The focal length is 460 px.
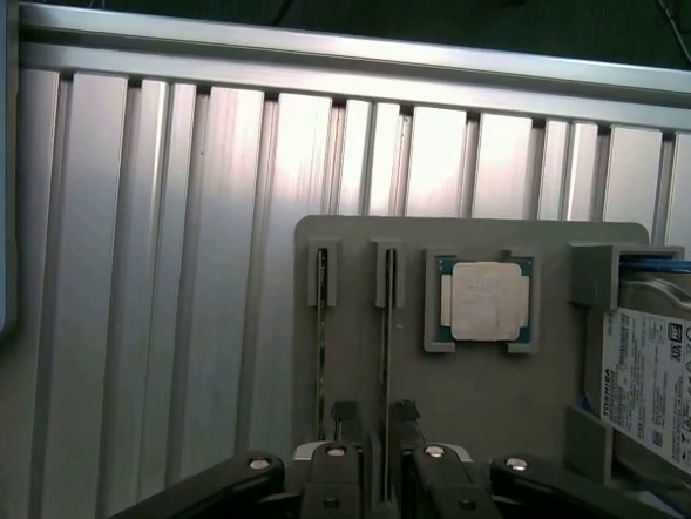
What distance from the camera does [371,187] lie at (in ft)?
0.893

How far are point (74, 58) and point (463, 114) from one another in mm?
230

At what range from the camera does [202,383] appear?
0.269 meters

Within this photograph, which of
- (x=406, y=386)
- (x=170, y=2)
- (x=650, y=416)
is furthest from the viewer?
(x=170, y=2)

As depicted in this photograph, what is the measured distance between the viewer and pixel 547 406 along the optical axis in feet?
0.877

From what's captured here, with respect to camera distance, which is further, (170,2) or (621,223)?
(170,2)

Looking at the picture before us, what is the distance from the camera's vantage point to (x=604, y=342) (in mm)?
243

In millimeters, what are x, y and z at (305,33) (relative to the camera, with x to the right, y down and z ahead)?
(-23, -132, 270)

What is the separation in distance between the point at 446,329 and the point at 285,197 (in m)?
0.118

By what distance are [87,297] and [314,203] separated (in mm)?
144

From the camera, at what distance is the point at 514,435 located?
0.267m

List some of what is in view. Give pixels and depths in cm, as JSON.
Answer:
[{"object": "hard drive", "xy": [661, 390], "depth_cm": 20.0}, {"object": "square silver processor", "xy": [485, 302], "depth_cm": 25.3}]

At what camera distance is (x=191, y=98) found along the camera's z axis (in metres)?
0.270

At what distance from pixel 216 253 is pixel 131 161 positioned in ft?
0.239

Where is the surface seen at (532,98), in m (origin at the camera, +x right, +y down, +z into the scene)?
(0.111, -0.096, 0.276)

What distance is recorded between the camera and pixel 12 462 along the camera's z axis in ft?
0.874

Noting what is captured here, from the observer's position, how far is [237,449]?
26.9cm

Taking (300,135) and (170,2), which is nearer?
(300,135)
